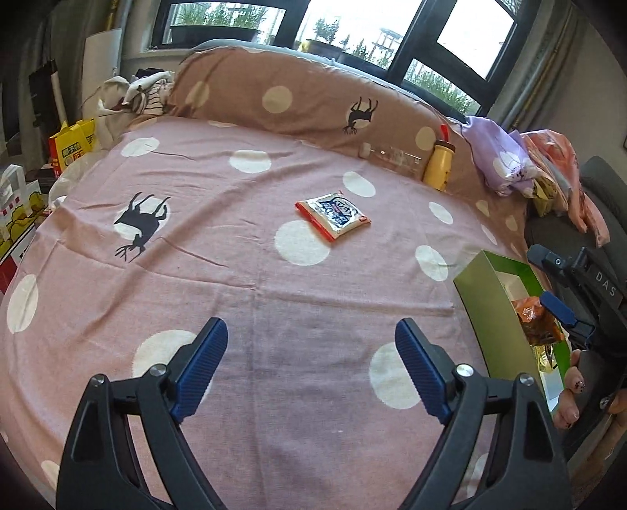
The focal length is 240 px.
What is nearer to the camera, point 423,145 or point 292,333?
point 292,333

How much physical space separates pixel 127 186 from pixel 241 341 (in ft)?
0.82

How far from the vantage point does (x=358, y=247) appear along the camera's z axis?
307 millimetres

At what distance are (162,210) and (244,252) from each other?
11.5 centimetres

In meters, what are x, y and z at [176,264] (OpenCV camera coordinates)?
(-0.133, 0.007, 0.206)

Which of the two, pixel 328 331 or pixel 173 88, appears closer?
pixel 328 331

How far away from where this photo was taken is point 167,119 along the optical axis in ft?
1.26

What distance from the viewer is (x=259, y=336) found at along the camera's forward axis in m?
0.19

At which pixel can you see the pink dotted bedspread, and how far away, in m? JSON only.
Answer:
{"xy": [243, 275], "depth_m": 0.227}

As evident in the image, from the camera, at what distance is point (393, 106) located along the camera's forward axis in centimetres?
50.1

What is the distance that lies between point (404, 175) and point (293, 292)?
458 mm

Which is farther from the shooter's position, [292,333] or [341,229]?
[341,229]

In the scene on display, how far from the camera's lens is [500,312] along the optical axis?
234 millimetres

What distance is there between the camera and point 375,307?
0.822ft

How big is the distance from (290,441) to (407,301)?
7.99 inches

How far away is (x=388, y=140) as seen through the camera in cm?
53.9

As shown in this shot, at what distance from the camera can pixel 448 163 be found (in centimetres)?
54.2

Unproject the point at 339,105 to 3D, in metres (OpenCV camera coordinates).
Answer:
(0.062, -0.357, 0.487)
